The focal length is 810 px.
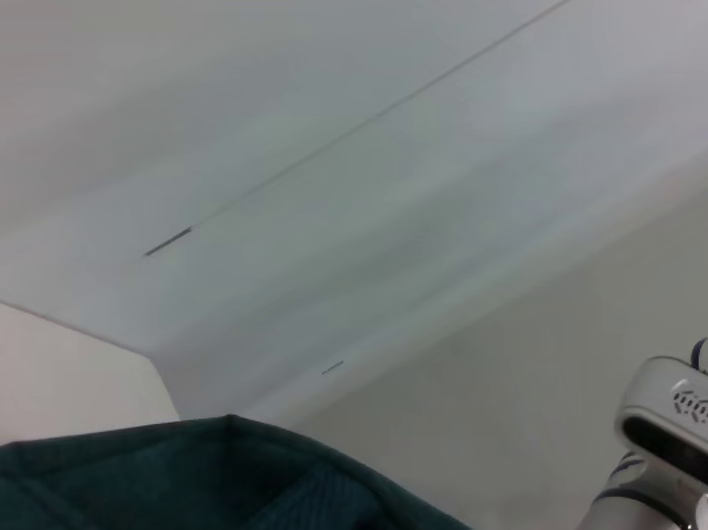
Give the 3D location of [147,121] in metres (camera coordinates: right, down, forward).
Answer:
(-0.127, -0.089, 0.494)

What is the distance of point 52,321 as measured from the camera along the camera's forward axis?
674mm

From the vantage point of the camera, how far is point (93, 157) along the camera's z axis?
50.1 centimetres

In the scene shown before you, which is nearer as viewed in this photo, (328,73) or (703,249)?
(328,73)

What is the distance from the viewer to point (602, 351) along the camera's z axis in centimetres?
145.2

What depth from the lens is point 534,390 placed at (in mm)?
1468

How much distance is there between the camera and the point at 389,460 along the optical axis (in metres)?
1.499

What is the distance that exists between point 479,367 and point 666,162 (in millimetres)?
519

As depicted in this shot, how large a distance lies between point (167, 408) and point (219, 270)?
0.622 ft

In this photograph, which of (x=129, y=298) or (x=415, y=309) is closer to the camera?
(x=129, y=298)

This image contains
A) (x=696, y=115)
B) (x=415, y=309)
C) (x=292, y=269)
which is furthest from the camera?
(x=415, y=309)

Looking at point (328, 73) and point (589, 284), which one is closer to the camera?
point (328, 73)

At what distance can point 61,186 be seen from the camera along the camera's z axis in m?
0.512

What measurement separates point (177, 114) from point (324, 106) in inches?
4.64

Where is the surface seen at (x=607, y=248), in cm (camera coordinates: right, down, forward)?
(44.9, -2.9, 146.3)

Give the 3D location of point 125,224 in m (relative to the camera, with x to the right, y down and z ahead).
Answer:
(-0.169, -0.030, 0.592)

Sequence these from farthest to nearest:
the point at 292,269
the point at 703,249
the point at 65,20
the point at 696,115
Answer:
the point at 703,249
the point at 696,115
the point at 292,269
the point at 65,20

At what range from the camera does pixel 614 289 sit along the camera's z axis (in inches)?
57.39

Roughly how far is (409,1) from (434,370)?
1055 millimetres

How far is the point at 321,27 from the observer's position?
1.627ft

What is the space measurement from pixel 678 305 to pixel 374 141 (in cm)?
95.6

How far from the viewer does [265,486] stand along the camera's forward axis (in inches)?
9.03

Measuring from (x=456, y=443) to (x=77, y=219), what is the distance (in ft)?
3.498
